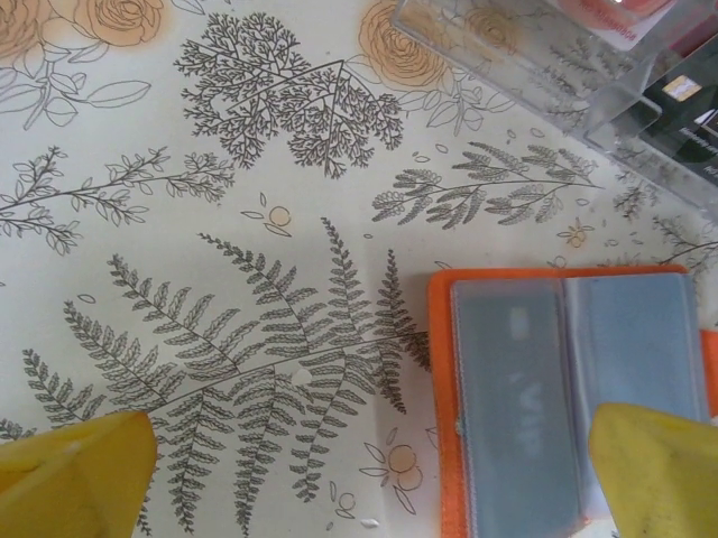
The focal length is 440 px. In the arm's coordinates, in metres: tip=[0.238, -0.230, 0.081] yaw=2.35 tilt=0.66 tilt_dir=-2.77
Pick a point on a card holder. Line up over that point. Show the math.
Card holder: at (550, 348)
Going straight down, the gripper lands at: (315, 391)
Error right in the picture: about 0.086 m
Error up in the picture: about 0.013 m
Picture right, in the arm's axes = (cos(yaw), sin(yaw)) = (cos(2.35), sin(2.35)) = (-0.703, 0.711)
Picture up, in the arm's axes = (-sin(yaw), cos(yaw)) = (-0.711, -0.703)
Move = error right * picture right + error up * picture up = 0.086 * (-0.703, 0.711) + 0.013 * (-0.711, -0.703) = (-0.070, 0.052) m
New position = tip + move = (0.238, -0.230) + (-0.070, 0.052) = (0.168, -0.178) m
Length of the move = sqrt((-0.070)^2 + 0.052^2) = 0.087 m
Lined up before the move (within 0.02 m)? 0.087 >= 0.02, so no
